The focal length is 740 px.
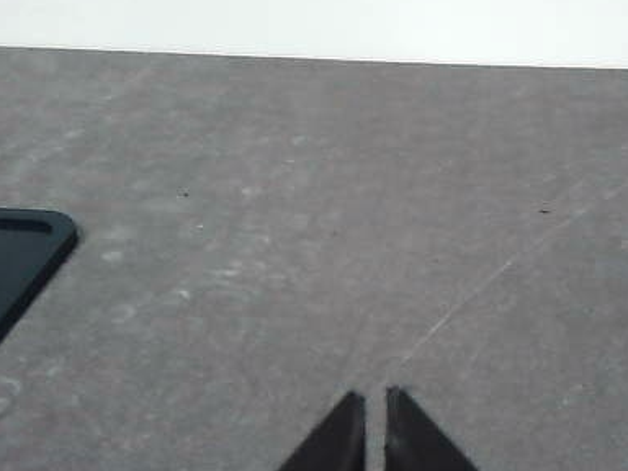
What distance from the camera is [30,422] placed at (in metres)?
0.31

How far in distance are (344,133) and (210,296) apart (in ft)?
0.74

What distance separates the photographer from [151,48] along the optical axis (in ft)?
2.42

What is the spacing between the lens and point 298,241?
0.43 metres

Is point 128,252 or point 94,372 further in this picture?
point 128,252

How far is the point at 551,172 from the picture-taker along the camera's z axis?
19.52 inches

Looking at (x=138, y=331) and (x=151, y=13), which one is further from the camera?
(x=151, y=13)

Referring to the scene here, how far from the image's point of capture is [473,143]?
1.783ft

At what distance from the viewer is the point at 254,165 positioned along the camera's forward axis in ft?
1.70

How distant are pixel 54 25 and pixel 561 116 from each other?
0.49 m

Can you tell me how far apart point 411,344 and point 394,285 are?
0.161 ft

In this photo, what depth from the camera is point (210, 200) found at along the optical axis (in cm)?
47.5

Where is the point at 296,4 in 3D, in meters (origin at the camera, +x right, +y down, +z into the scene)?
(-0.016, -0.216, 0.694)

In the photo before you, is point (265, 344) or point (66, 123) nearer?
point (265, 344)

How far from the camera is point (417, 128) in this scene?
0.57 metres

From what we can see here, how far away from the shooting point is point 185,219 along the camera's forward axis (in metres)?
0.45

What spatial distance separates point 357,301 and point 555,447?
0.409 ft

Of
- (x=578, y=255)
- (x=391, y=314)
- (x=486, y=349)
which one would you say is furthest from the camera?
(x=578, y=255)

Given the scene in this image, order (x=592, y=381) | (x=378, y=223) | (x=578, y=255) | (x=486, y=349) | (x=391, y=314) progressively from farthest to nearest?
(x=378, y=223)
(x=578, y=255)
(x=391, y=314)
(x=486, y=349)
(x=592, y=381)

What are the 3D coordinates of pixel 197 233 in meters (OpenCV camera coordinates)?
(-0.068, -0.001, 0.440)

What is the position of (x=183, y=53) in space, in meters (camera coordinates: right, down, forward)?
(-0.127, -0.179, 0.740)

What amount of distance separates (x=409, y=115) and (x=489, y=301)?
0.26 metres

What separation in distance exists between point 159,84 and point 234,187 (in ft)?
0.72
